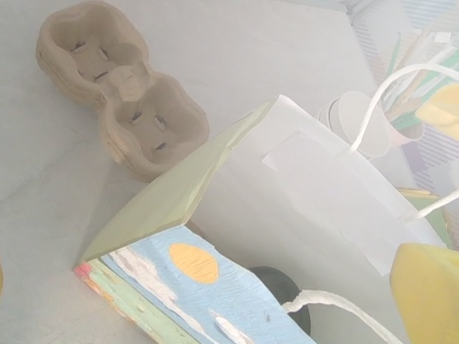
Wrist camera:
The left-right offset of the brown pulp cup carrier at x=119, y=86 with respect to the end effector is 78 mm left.
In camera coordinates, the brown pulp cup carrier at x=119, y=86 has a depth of 417 mm.
